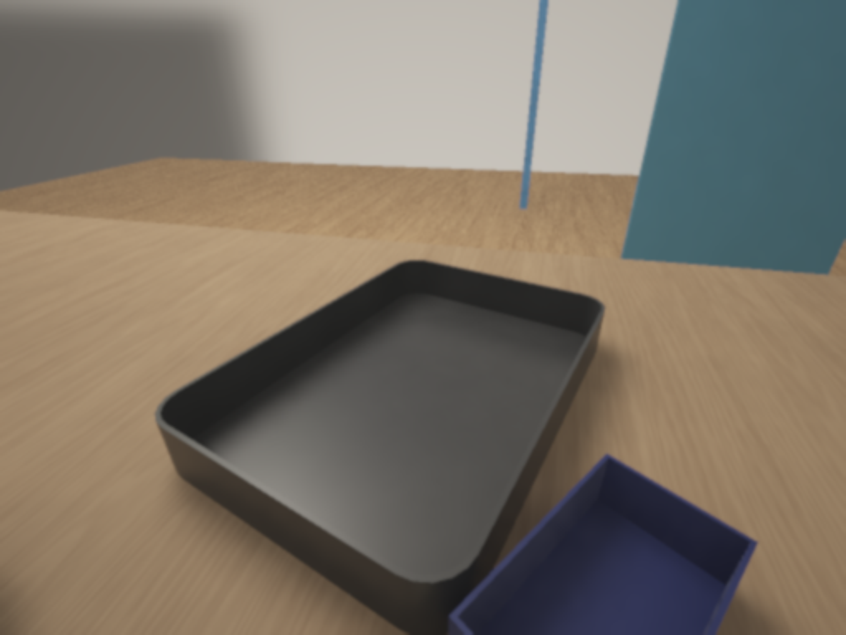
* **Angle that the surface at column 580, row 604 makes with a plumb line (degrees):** 90
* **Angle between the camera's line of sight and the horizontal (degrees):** 29
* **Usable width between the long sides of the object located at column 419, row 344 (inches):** 7
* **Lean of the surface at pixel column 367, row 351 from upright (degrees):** 90
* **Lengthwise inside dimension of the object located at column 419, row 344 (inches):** 9
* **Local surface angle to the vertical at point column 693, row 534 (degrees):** 0
